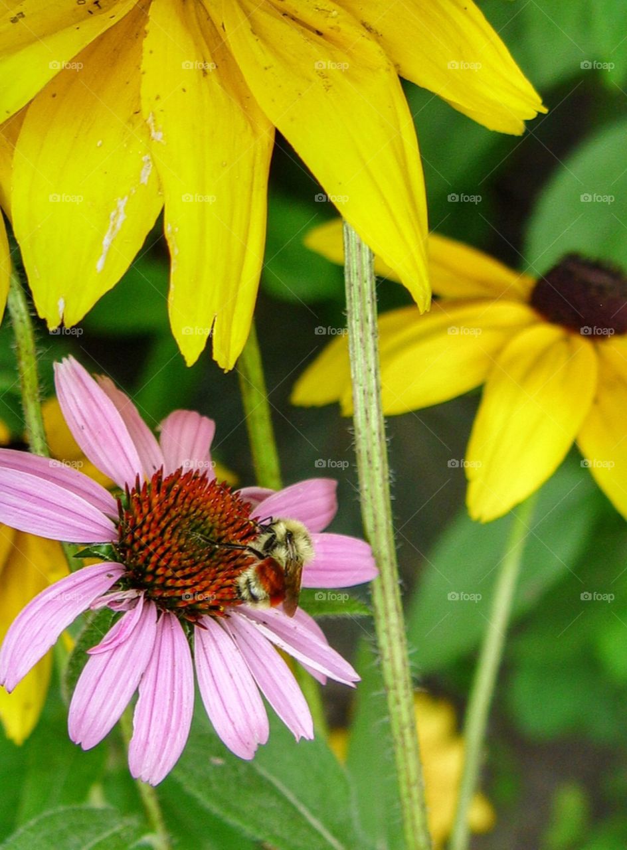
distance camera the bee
19.8 cm
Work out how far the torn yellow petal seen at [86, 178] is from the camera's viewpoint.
19.1 cm
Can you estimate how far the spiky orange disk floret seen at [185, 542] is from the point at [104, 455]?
1.8 cm
